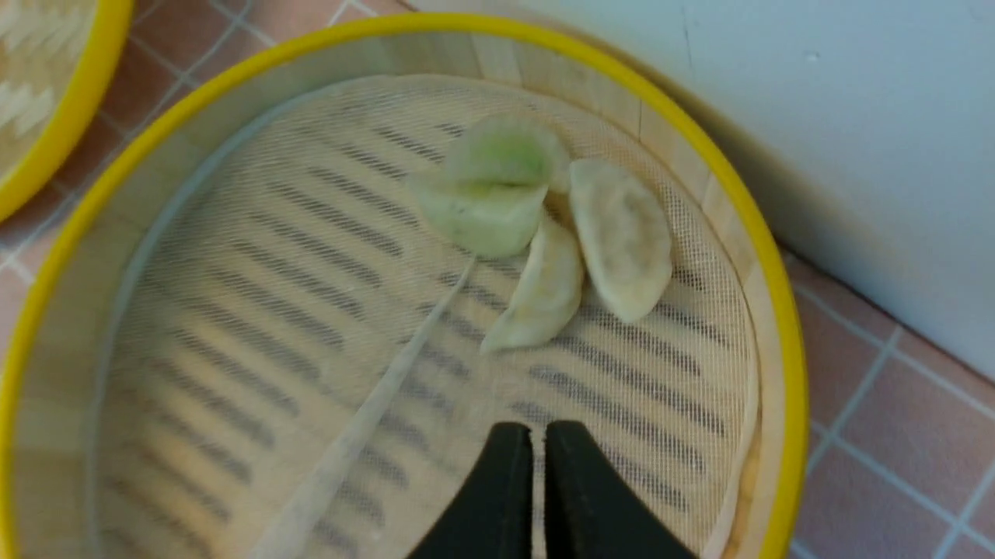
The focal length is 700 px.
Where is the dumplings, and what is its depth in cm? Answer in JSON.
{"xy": [544, 295], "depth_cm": 24.9}
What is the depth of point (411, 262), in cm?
27.2
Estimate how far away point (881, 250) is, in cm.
24.2
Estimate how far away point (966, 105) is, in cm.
16.8
